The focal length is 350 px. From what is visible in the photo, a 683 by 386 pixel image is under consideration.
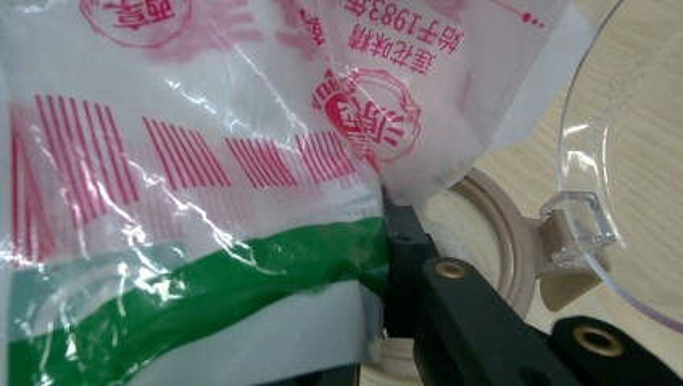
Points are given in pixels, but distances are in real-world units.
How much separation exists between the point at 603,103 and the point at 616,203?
0.083 meters

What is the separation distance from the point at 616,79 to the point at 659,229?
12.3cm

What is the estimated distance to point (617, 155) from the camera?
225mm

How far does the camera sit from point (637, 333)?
0.568 feet

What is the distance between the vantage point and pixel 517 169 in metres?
0.228

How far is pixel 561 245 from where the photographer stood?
103 millimetres

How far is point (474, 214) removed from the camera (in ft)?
0.351

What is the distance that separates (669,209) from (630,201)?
0.019 metres

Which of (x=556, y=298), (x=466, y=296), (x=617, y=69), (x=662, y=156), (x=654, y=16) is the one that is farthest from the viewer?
(x=654, y=16)

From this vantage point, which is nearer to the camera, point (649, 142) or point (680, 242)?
point (680, 242)

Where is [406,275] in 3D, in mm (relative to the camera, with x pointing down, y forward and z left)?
(18, 74, -14)

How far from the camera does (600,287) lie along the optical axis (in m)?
0.186

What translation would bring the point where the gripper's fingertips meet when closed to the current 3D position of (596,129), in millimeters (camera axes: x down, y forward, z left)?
(-50, 125, -166)

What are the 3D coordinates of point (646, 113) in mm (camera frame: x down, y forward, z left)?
(-55, 240, -211)

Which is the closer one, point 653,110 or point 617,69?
point 653,110

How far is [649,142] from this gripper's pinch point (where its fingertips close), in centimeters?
22.9

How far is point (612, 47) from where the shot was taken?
27.5 centimetres

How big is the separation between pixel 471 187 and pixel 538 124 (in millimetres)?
178

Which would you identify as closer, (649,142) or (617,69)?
(649,142)

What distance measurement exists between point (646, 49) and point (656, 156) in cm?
10.8

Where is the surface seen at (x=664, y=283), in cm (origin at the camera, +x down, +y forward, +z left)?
(4.8, 18.3, -17.0)

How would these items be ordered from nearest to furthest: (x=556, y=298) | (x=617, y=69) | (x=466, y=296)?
1. (x=466, y=296)
2. (x=556, y=298)
3. (x=617, y=69)

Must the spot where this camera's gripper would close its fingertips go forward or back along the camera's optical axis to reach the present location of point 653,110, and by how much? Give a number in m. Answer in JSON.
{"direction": "forward", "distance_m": 0.128}

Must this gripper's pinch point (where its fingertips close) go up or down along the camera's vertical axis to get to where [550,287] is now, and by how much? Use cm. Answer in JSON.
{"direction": "down", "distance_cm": 3.7}

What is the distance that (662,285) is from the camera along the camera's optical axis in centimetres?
18.3

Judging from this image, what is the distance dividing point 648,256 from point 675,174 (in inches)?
2.49

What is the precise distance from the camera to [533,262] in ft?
0.354
